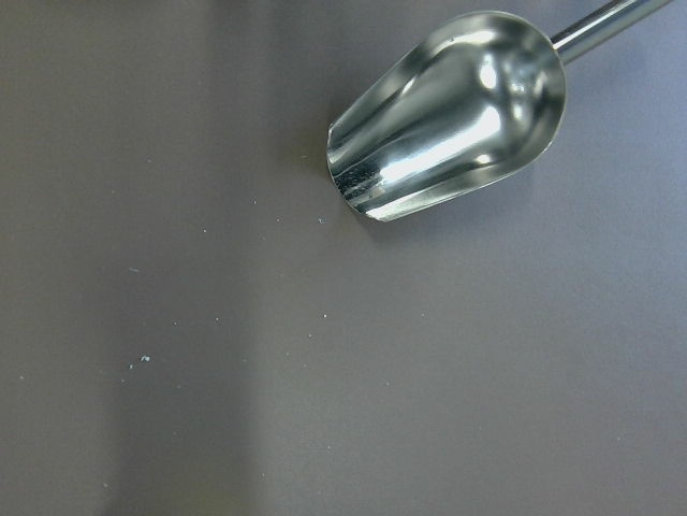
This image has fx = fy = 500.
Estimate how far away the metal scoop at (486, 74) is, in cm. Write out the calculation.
True size ≈ 9.4 cm
Edge pixels: (445, 25), (546, 146)
Apparent size = √((546 - 445)² + (146 - 25)²) = 158 px
Distance = focal length × true size / apparent size = 500 × 9.4 / 158 = 29.7 cm
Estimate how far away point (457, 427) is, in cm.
33.2
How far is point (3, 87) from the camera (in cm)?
31.4
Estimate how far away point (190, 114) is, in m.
0.321
